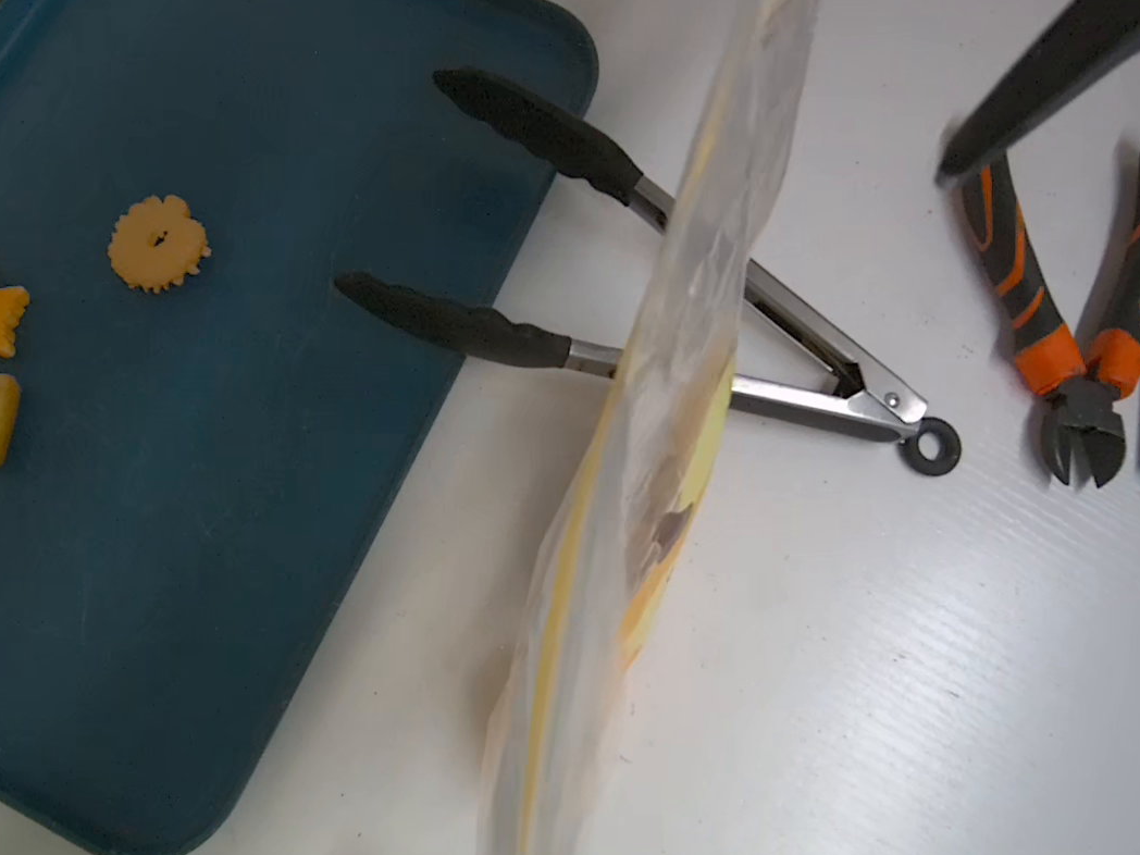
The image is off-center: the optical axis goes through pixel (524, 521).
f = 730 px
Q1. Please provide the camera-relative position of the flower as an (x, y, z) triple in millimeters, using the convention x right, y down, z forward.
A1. [-156, -114, 311]

